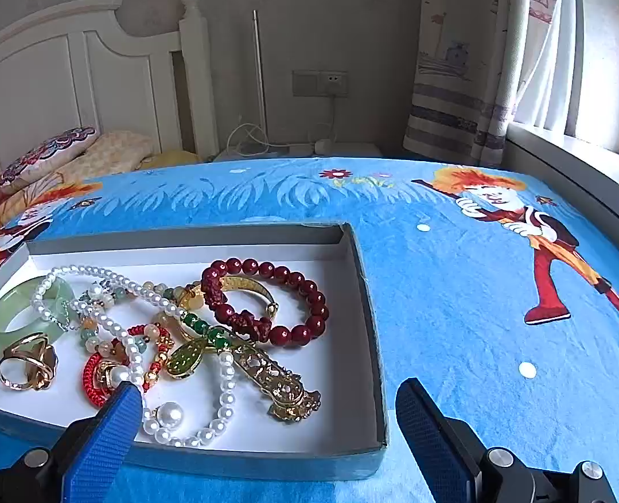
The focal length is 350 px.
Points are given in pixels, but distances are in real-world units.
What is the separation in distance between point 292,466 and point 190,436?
5.5cm

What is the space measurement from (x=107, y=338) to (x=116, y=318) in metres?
0.02

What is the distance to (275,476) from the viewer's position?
0.402 feet

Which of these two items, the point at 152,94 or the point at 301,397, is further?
the point at 152,94

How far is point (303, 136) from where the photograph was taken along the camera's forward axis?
1.15 metres

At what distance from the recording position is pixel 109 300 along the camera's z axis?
20.9cm

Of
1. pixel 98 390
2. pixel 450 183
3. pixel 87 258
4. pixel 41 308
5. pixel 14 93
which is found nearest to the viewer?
pixel 98 390

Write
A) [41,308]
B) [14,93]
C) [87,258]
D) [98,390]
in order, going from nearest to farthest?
[98,390] → [41,308] → [87,258] → [14,93]

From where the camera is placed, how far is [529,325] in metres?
0.21

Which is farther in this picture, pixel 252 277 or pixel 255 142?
pixel 255 142

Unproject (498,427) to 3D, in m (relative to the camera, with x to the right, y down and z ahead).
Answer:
(0.100, 0.085, 0.146)

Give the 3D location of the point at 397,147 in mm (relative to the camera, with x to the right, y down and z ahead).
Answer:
(306, -361, 1157)

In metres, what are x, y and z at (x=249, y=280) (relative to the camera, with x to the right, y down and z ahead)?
(-0.038, 0.018, 0.226)

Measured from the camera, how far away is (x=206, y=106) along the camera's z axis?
105.8cm

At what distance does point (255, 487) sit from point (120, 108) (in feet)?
4.19

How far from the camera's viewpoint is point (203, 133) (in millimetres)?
1105

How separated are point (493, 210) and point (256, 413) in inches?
13.33

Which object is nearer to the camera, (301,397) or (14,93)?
(301,397)

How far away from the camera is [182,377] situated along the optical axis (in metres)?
0.17

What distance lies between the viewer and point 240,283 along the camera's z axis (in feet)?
0.75

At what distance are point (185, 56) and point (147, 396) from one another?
1.11 meters

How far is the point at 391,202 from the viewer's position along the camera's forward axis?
369mm

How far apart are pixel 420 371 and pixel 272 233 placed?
0.464 ft
